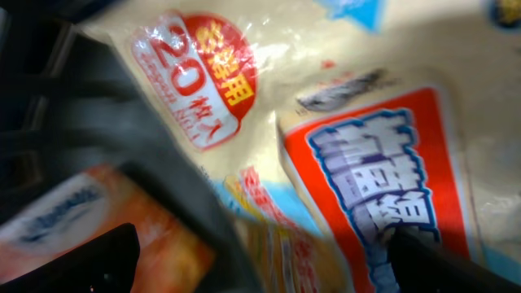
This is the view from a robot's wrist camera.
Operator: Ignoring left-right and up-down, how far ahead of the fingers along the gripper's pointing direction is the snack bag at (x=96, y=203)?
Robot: 1.9cm
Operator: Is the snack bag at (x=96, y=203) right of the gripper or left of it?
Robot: Left
